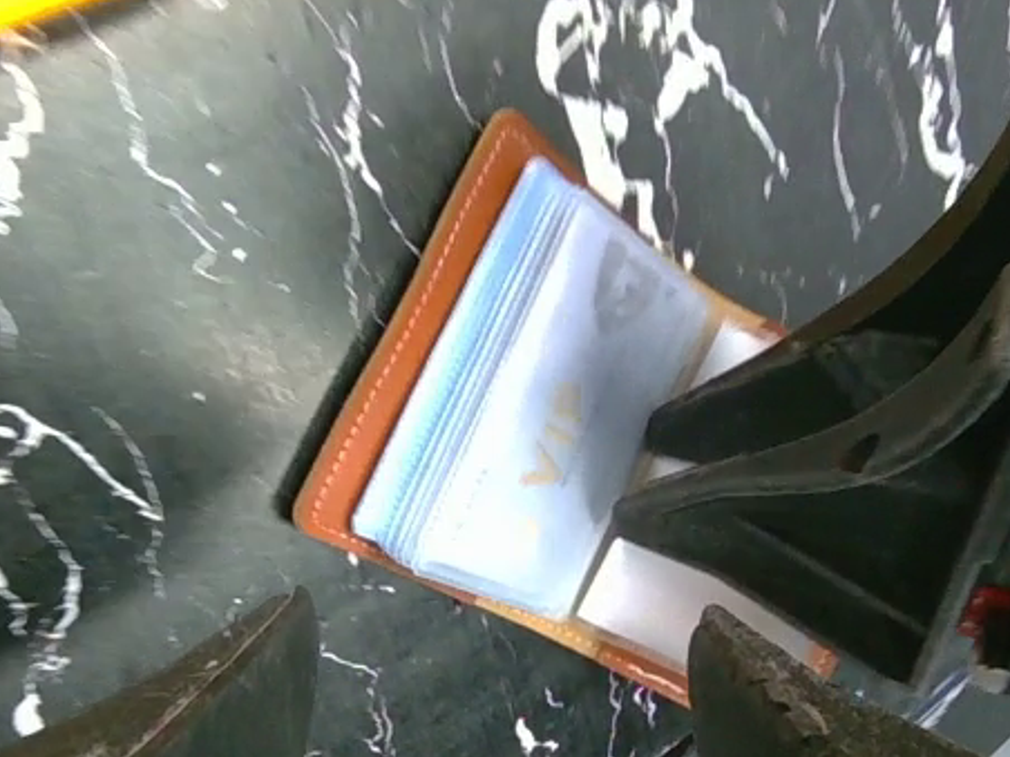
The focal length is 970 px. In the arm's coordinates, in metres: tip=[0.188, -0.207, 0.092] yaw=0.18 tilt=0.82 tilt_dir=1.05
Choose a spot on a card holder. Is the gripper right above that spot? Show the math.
Card holder: at (412, 501)
Where the gripper would land: (296, 496)
Gap right in the picture ≈ 0.024 m
Gap up in the picture ≈ -0.003 m
Picture right, in the arm's axes = (cos(yaw), sin(yaw)) = (cos(0.18), sin(0.18)) = (0.984, 0.179)
Picture up, in the arm's axes = (-sin(yaw), cos(yaw)) = (-0.179, 0.984)
Move = gap right × picture right + gap up × picture up = 0.024 × (0.984, 0.179) + (-0.003) × (-0.179, 0.984) = (0.024, 0.001) m
New position = tip + move = (0.188, -0.207) + (0.024, 0.001) = (0.212, -0.206) m
Distance to move = √(0.024² + 0.001²) = 0.024 m
Lined up (within 0.02 m)? 0.024 ≥ 0.02, so no
